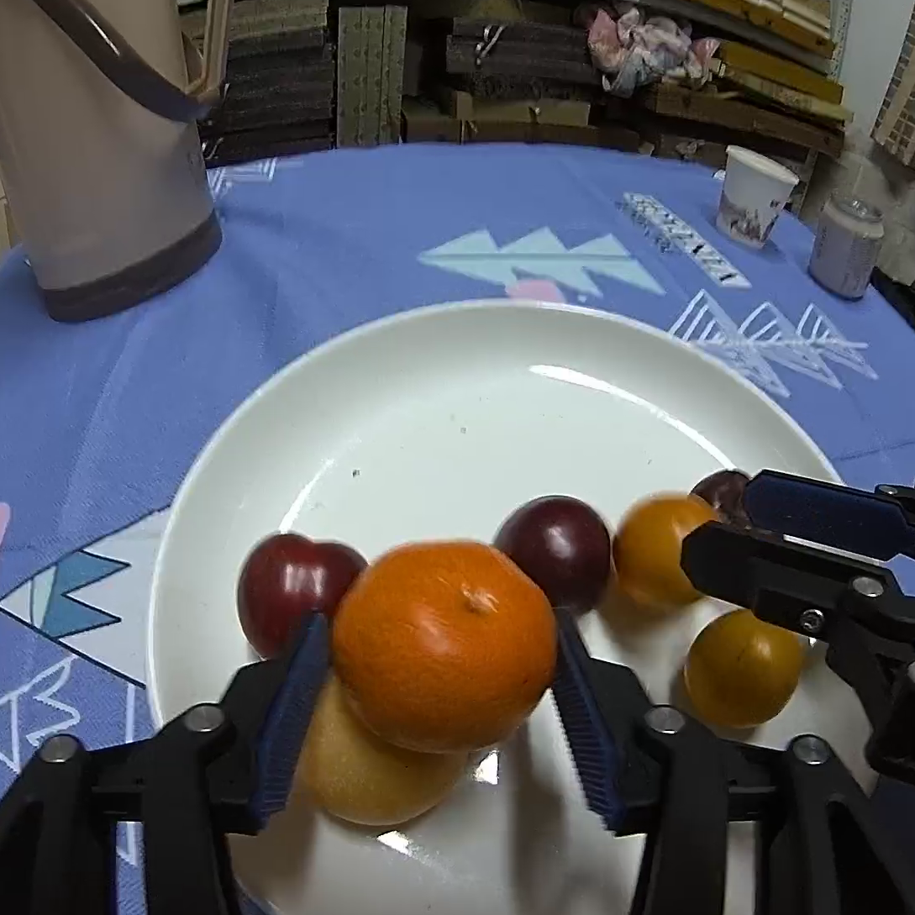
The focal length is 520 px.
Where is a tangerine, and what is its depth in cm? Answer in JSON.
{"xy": [442, 635], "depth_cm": 8.8}
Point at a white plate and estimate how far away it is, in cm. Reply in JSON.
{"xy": [423, 423], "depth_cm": 21.3}
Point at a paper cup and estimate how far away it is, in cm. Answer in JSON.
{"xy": [754, 191], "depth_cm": 33.7}
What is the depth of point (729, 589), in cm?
10.8
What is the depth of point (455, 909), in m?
0.107
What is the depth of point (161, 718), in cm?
11.4
